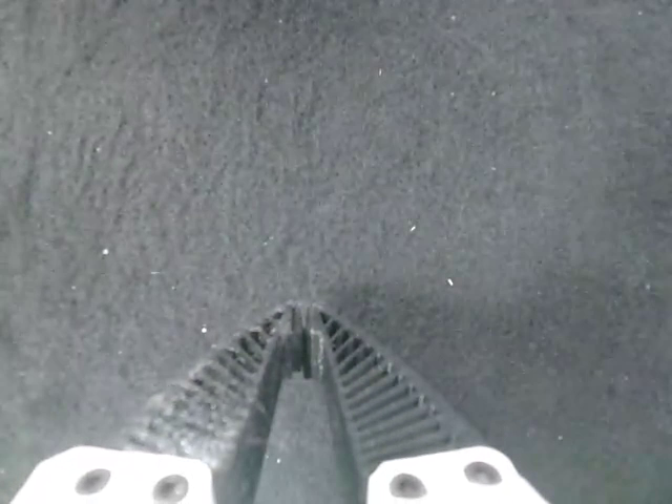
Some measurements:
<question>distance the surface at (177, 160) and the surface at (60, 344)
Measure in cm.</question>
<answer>I get 7.0 cm.</answer>
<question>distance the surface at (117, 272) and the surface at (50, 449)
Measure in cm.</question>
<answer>I get 6.0 cm.</answer>
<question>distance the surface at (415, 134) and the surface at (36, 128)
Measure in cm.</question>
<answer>I get 12.4 cm.</answer>
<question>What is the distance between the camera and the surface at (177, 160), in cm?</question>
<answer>Looks like 15.2 cm.</answer>
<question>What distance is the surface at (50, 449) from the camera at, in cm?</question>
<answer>The depth is 15.1 cm.</answer>
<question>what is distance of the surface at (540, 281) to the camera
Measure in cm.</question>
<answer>Roughly 15.9 cm from the viewpoint.</answer>
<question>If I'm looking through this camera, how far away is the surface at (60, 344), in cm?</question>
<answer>The depth is 15.2 cm.</answer>
